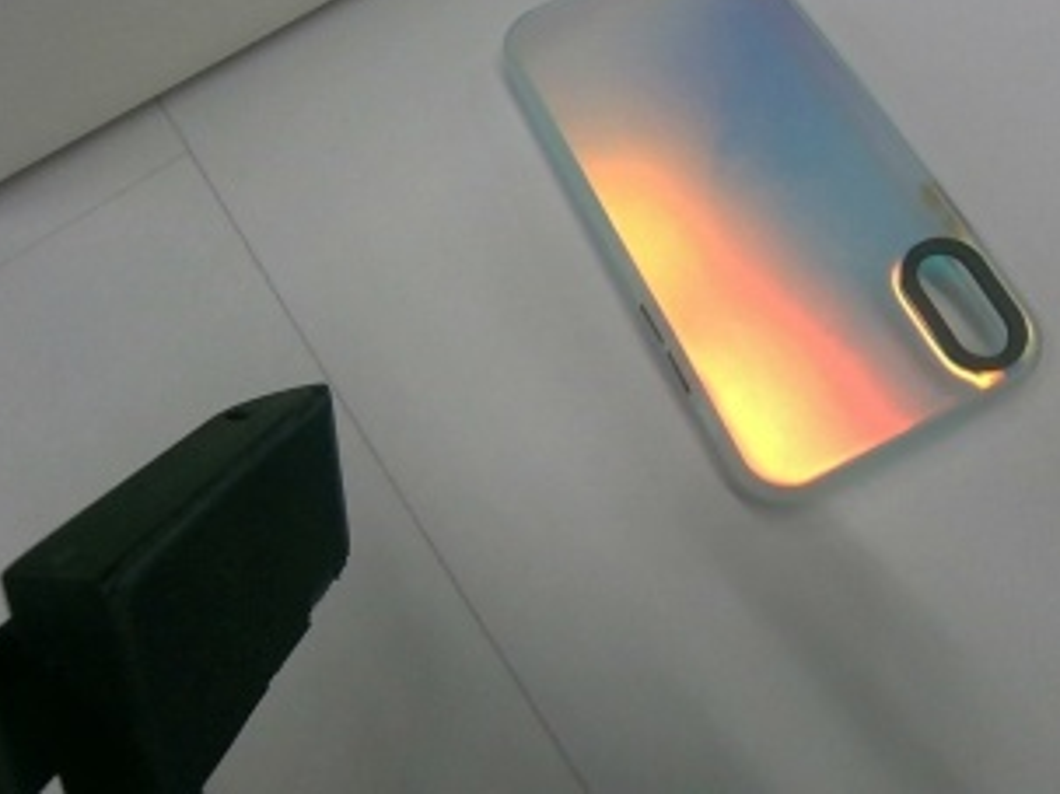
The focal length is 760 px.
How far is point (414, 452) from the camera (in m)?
0.173
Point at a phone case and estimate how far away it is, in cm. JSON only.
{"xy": [830, 313], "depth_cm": 17.8}
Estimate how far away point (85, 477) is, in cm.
17.6
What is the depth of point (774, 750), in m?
0.146
